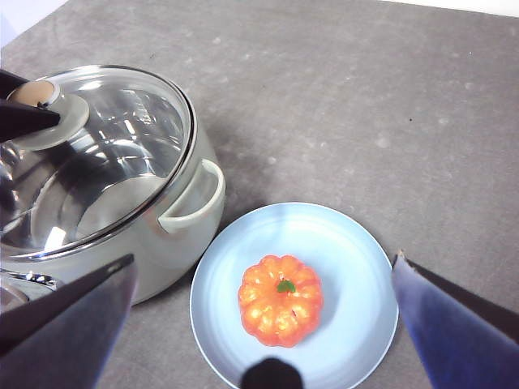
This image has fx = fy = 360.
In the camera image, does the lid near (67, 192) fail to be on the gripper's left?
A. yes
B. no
B. no
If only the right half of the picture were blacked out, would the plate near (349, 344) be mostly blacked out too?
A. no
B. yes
B. yes
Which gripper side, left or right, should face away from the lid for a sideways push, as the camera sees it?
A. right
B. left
A. right
